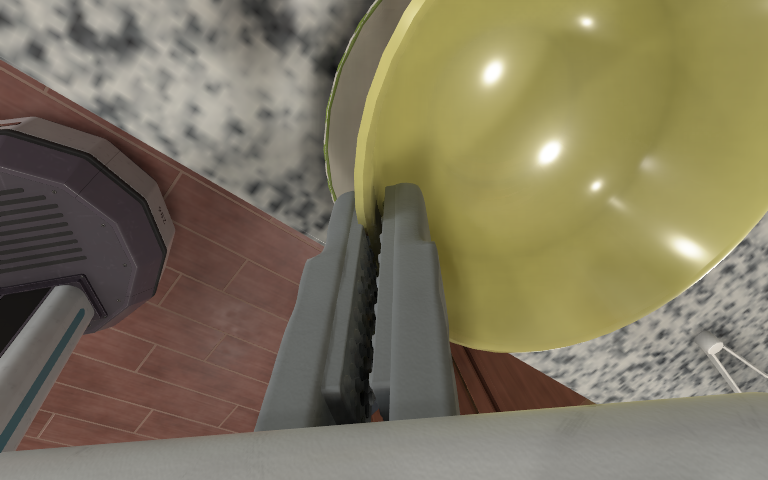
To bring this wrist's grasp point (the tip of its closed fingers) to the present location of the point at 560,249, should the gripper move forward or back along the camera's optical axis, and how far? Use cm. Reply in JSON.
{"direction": "forward", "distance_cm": 3.3}

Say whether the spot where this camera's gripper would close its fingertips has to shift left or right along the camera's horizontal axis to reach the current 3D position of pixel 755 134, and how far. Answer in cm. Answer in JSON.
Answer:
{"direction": "right", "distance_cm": 12.2}

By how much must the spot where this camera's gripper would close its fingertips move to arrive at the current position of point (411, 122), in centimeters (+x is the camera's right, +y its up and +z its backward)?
(1.0, 2.6, -0.9)

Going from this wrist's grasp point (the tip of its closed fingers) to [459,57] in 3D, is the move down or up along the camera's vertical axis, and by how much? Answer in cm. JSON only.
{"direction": "up", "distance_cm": 5.1}

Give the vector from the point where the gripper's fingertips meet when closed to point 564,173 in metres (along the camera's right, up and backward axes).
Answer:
(0.079, 0.012, -0.037)

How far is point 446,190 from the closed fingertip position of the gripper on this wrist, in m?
0.040

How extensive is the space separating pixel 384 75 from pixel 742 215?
5.34 inches

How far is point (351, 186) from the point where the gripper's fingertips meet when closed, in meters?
0.107

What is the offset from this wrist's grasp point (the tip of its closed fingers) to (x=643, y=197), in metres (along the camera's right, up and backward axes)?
(0.105, 0.000, -0.022)

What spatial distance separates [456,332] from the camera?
138 millimetres

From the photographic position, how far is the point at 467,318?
14.7cm

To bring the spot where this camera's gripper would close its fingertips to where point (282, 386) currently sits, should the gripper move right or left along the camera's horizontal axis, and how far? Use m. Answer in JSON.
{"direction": "left", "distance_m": 0.018}

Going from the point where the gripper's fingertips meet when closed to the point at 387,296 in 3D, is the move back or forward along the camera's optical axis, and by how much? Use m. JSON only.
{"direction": "back", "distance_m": 0.061}

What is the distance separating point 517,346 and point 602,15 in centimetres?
12.1

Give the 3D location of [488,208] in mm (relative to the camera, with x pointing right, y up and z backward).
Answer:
(46, 14, -183)

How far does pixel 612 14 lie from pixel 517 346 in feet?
0.399

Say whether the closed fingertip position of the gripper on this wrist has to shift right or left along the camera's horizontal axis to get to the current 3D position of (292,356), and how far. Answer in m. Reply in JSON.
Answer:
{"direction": "left", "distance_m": 0.017}

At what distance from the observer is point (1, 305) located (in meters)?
0.892

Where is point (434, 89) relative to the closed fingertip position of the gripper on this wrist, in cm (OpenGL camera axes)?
(1.9, 4.0, -1.3)

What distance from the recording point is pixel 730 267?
1.269 ft
